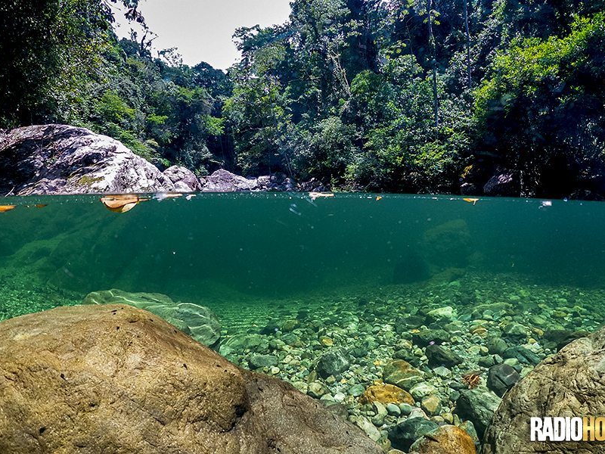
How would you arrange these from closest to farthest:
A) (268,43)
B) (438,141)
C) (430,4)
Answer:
(438,141), (430,4), (268,43)

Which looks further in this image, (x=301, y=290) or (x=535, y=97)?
(x=535, y=97)

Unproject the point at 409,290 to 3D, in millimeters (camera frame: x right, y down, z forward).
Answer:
(3472, 2044, 9123)

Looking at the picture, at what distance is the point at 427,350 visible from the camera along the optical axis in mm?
4760

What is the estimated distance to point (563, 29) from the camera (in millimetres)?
14498

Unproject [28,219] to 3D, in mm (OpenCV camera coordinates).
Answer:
(-13922, -402, 15155)

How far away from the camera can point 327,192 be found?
24.7 metres

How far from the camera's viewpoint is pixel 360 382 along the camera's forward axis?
4.18 m

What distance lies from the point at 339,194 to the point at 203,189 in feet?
41.1

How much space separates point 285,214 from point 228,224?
34.2 ft

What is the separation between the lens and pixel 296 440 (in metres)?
2.36

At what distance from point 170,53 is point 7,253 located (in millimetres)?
42493

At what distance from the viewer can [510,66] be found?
14633mm

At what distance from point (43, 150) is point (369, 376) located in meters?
12.6

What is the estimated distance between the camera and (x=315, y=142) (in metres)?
26.8

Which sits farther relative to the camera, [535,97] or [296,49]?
[296,49]

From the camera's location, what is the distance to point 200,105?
38079 millimetres

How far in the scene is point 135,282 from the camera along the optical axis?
1445cm

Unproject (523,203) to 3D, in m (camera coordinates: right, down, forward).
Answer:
(13.49, -1.40, 16.90)

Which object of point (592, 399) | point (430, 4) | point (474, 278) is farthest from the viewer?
point (430, 4)

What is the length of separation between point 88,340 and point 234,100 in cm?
3544

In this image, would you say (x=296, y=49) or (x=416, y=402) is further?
(x=296, y=49)

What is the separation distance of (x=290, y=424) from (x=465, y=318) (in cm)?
501
